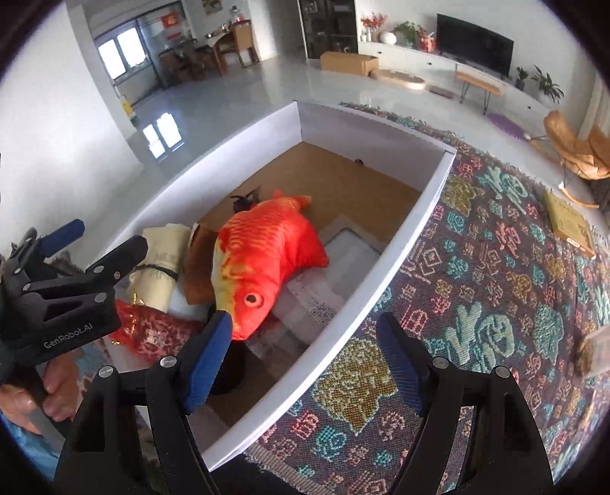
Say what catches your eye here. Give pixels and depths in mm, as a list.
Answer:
- white box (412, 225): 207 mm
- patterned rug (496, 286): 252 mm
- orange fish toy (263, 255): 196 mm

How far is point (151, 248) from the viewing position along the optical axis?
0.788 feet

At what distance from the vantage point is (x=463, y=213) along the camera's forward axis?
0.323 meters

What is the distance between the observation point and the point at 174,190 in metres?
0.302

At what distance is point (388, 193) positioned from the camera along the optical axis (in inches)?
14.19

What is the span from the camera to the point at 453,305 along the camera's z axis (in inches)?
10.00

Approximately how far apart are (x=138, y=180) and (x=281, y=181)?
6.100 feet

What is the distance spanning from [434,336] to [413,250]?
12.2 centimetres

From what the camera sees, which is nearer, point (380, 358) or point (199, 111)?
point (380, 358)

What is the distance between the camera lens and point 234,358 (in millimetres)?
252

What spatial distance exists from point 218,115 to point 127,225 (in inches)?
88.29

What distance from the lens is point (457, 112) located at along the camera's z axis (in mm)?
1506

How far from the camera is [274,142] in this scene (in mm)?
412

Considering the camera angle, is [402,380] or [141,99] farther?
[141,99]

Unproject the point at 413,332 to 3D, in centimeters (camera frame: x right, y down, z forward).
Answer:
(13.2, 9.6, 24.7)

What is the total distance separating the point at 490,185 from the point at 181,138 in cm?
234.4

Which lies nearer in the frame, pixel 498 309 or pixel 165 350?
pixel 165 350

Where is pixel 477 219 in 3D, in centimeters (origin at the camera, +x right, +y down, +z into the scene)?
(29.4, -5.4, 31.3)
